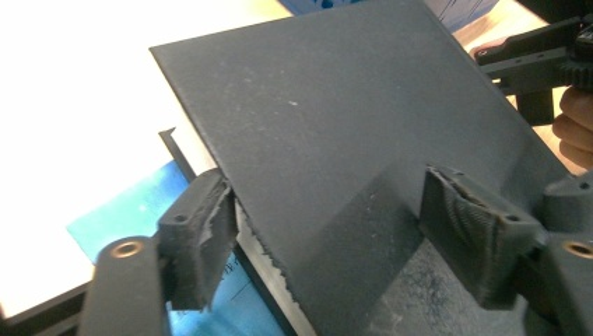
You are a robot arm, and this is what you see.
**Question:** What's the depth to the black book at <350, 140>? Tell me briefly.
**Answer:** 0.104 metres, roughly.

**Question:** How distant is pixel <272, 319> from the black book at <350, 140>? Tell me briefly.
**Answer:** It comes to 0.079 metres.

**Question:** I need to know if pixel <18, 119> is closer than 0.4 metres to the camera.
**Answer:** Yes.

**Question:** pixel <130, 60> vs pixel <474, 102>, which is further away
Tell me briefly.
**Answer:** That's pixel <130, 60>.

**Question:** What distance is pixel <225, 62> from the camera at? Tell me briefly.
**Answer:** Roughly 0.102 metres.

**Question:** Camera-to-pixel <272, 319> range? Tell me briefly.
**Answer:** Looks like 0.123 metres.

